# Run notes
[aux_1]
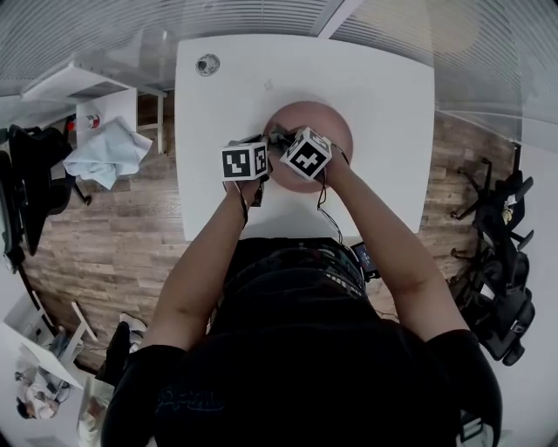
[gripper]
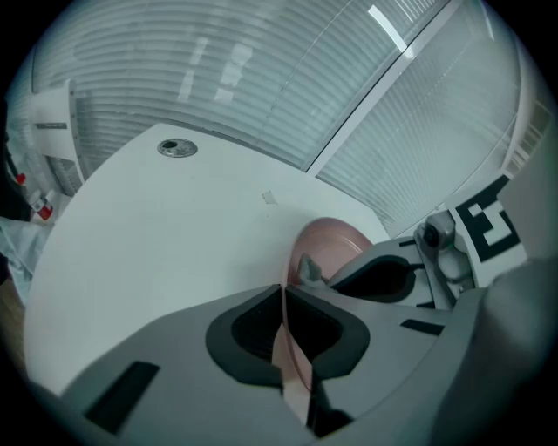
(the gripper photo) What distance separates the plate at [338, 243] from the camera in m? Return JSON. {"answer_m": 0.199}
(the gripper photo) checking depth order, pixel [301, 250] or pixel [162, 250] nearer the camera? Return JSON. {"answer": "pixel [162, 250]"}
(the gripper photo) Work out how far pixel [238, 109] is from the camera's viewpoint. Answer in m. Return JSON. {"answer_m": 0.229}
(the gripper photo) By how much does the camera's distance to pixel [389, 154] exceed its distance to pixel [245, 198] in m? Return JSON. {"answer_m": 0.150}
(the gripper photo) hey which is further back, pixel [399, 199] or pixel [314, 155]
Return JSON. {"answer": "pixel [399, 199]"}
